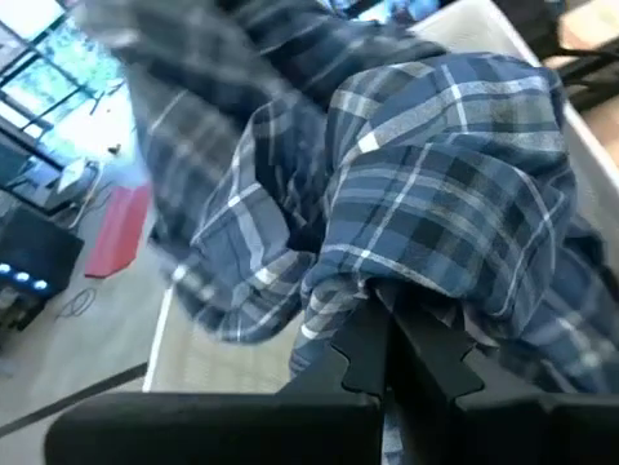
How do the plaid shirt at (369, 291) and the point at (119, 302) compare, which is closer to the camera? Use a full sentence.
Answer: Between the plaid shirt at (369, 291) and the point at (119, 302), the one more in the foreground is the plaid shirt at (369, 291).
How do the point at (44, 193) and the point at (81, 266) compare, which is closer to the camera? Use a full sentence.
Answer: Between the point at (44, 193) and the point at (81, 266), the one more in the foreground is the point at (81, 266).
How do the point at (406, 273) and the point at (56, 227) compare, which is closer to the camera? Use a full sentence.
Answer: Between the point at (406, 273) and the point at (56, 227), the one more in the foreground is the point at (406, 273).
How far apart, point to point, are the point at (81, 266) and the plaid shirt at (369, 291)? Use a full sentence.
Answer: From the point at (81, 266) to the plaid shirt at (369, 291) it is 10.8 ft.
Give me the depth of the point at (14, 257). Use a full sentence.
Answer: The depth of the point at (14, 257) is 9.2 ft.
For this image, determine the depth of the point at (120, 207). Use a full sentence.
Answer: Looking through the camera, the point at (120, 207) is about 10.4 ft away.
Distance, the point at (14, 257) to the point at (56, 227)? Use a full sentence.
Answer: A string stretched from the point at (14, 257) to the point at (56, 227) would measure 1.2 ft.
